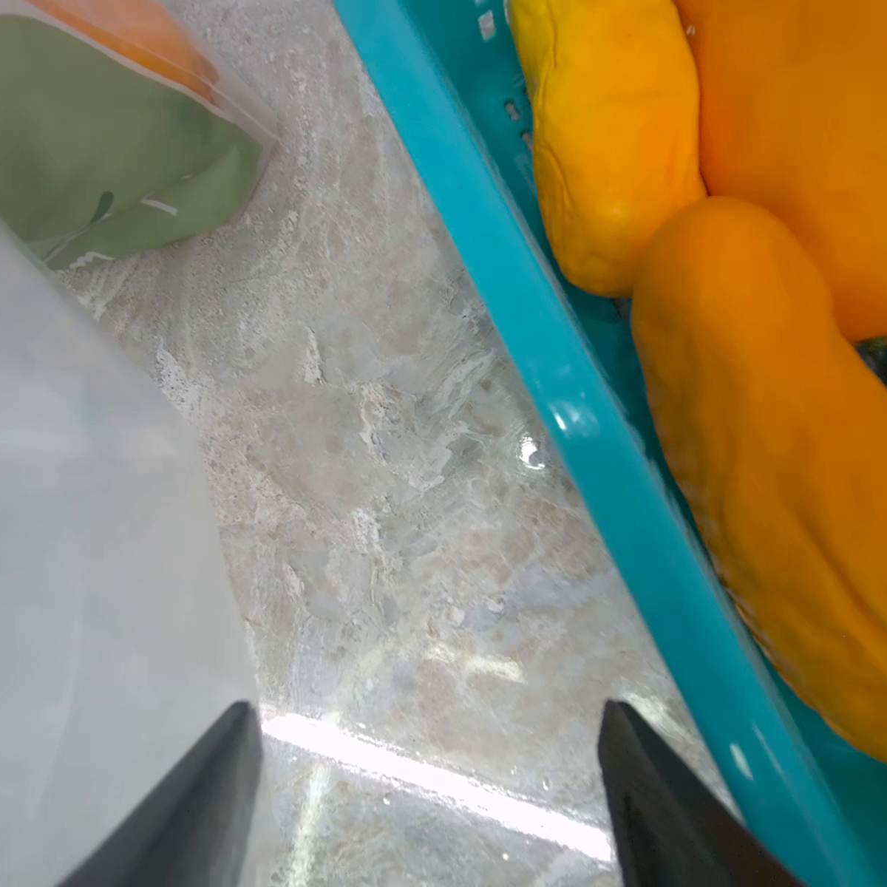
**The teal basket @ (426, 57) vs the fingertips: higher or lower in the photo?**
The teal basket @ (426, 57) is higher in the photo.

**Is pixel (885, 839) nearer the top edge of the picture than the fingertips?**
No.

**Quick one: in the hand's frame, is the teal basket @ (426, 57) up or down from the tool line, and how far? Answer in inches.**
Move 4 inches up.

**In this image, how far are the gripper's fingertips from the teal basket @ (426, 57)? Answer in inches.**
About 5 inches from the teal basket @ (426, 57).

